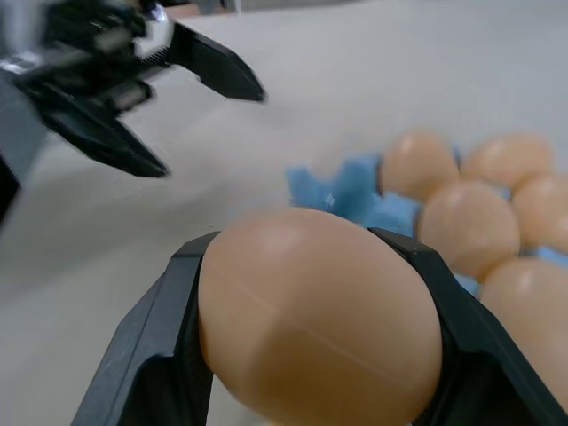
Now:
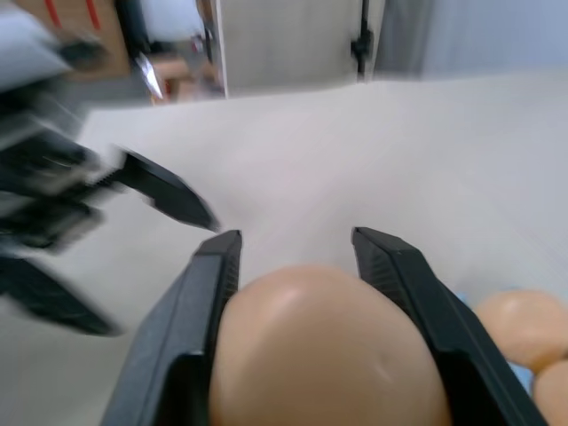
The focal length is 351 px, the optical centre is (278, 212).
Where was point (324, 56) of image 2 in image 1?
out of view
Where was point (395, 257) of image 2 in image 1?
on the gripper
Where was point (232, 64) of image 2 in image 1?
out of view
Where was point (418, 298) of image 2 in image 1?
on the gripper
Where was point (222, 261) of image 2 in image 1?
on the gripper
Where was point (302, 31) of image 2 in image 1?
out of view
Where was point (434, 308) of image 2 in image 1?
on the gripper
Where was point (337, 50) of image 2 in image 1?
out of view
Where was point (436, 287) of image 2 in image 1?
on the gripper
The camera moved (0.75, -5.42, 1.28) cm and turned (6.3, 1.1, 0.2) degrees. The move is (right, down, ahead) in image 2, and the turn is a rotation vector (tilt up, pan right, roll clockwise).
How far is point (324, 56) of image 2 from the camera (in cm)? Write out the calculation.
Match in image 1: out of view, so can't triangulate
Estimated depth ~ 86.6 cm
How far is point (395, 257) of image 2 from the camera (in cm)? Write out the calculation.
Match in image 1: it moves with the camera, so can't triangulate
Estimated depth ~ 7.5 cm
